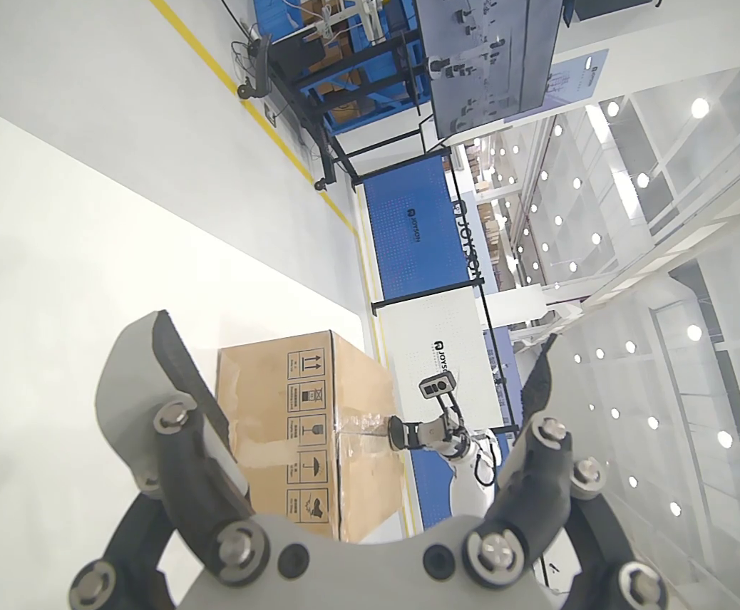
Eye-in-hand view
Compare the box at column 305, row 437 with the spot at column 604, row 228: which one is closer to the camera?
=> the box at column 305, row 437
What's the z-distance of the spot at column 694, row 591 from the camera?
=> 3.90 m
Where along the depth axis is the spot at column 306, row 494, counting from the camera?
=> 0.34 m
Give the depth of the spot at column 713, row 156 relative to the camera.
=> 3.38 m
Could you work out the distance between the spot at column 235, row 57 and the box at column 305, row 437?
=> 2.38 m
